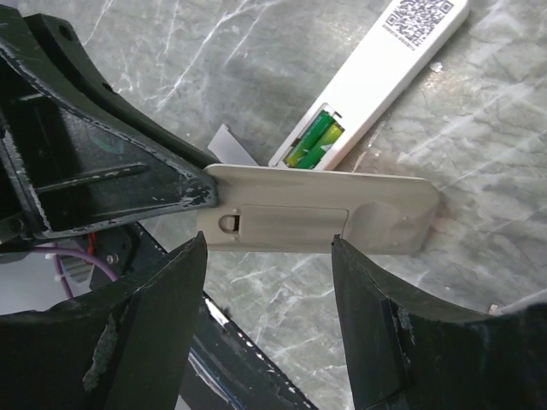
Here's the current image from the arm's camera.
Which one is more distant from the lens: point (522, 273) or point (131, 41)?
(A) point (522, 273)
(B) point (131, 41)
B

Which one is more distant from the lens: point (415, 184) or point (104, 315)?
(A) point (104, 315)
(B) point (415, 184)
B

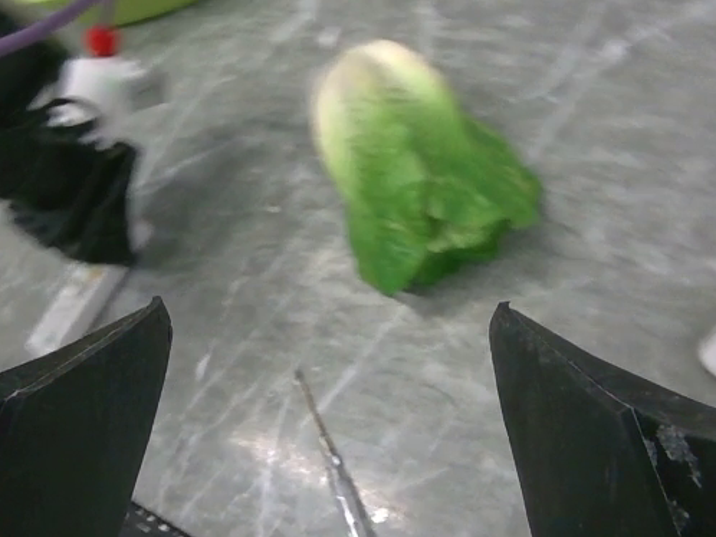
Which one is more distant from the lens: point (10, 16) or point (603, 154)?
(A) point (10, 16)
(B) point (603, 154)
B

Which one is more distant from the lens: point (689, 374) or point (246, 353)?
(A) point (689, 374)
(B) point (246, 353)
B

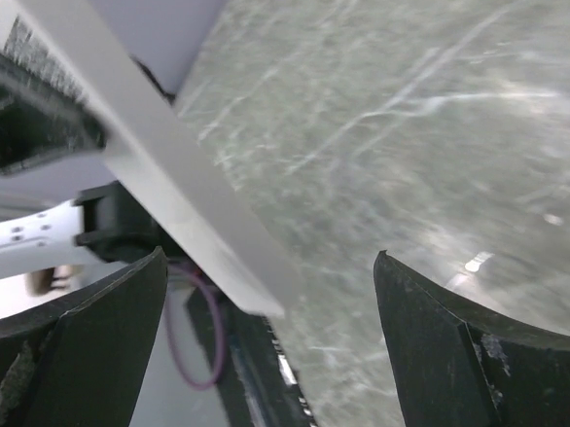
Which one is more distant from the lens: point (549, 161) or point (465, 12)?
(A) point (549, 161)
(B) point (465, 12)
B

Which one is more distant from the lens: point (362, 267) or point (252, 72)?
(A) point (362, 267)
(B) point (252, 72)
B

